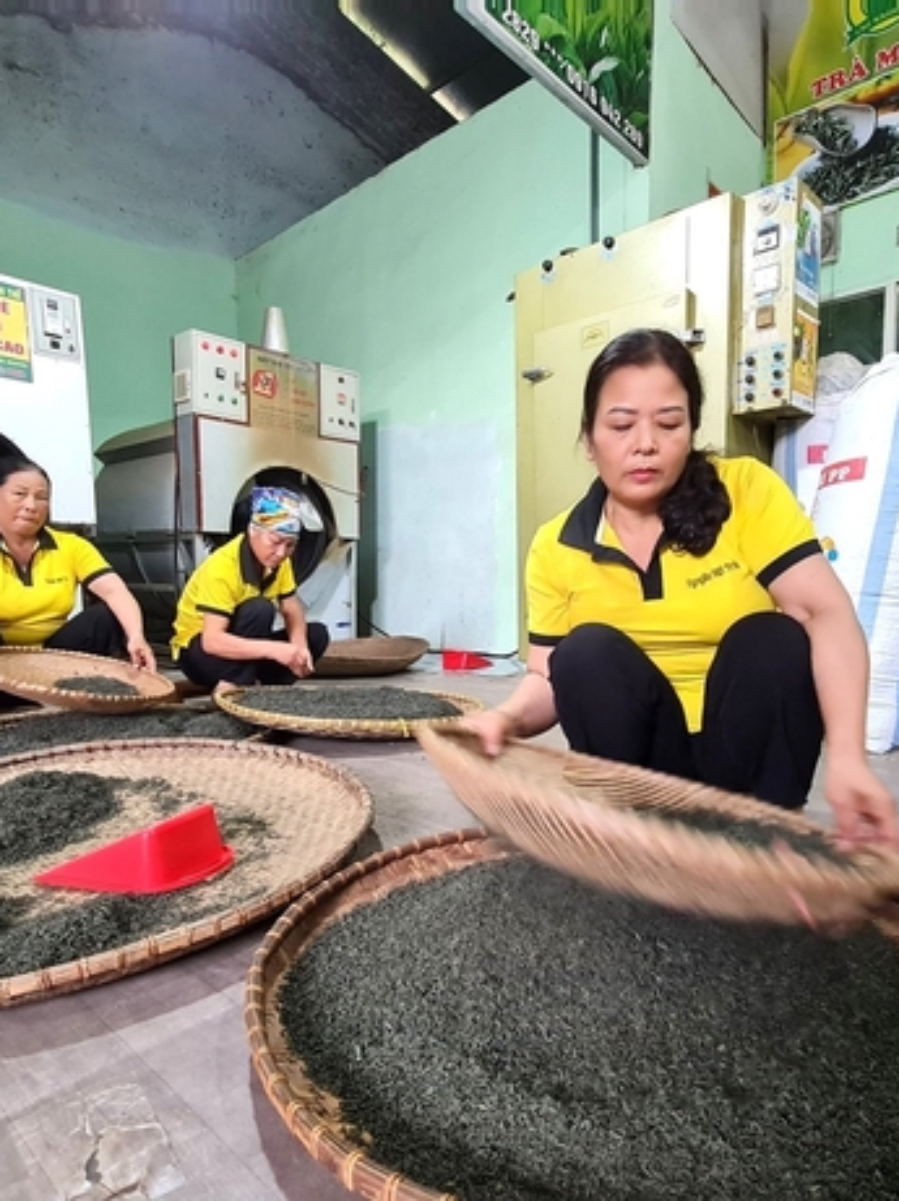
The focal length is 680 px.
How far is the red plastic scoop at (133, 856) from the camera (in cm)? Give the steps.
Edge pixels: (37, 884), (215, 808)
Actual size ≈ 23.4 cm
Size in the image = sqrt((215 - 37)^2 + (884 - 808)^2) = 194 px
Depth = focal length * actual size / size in the image = 680 * 23.4 / 194 = 82.0 cm
